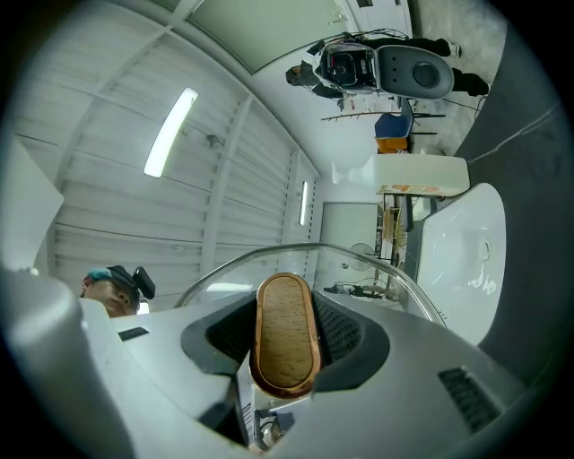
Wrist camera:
Q1. How far is the spot at pixel (262,229) away from the spot at pixel (221,226)? Give it in metres.
A1. 0.95

Q2. How much more depth does the spot at pixel (375,233) have than the spot at pixel (165,181)? Give it in metres.
A2. 2.63

Q3. For the spot at pixel (221,226) and the spot at pixel (191,205), how much farther from the camera is the first? Give it in metres.
A3. 0.43

Q4. For this image, determine the depth of the spot at pixel (348,236). Give it in metres.
A4. 4.34

Q5. I'd like to know how much farther the spot at pixel (262,229) is than the spot at pixel (246,203) from where the camera is. Give it in metres.
A5. 0.41

Q6. Between the spot at pixel (375,233) and the spot at pixel (191,205), what's the distance? Give it in metres.
A6. 4.78

